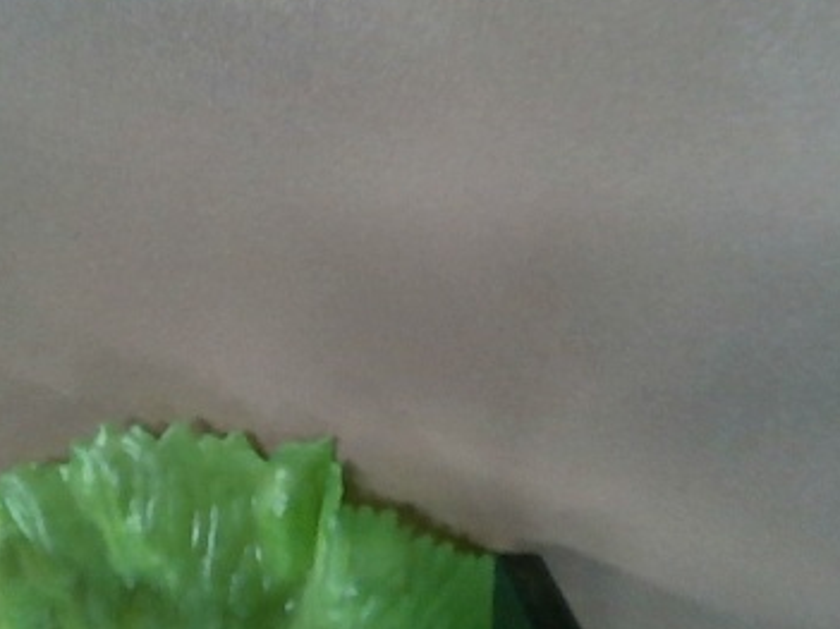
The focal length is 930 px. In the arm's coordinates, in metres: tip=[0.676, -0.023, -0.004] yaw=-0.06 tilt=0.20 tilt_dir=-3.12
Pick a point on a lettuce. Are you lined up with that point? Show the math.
Lettuce: at (192, 627)
Spot straight below the gripper: (229, 572)
Error right in the picture: about -0.003 m
Error up in the picture: about -0.003 m
Picture right, in the arm's axes = (cos(yaw), sin(yaw)) = (cos(-0.06), sin(-0.06)) = (0.998, -0.060)
Picture up, in the arm's axes = (-sin(yaw), cos(yaw)) = (0.060, 0.998)
Move = error right * picture right + error up * picture up = -0.003 * (0.998, -0.060) + (-0.003) * (0.060, 0.998) = (-0.003, -0.003) m
New position = tip + move = (0.676, -0.023) + (-0.003, -0.003) = (0.673, -0.026) m
Length of the move = sqrt((-0.003)^2 + (-0.003)^2) = 0.004 m
Lined up (within 0.02 m)? 0.004 < 0.02, so yes
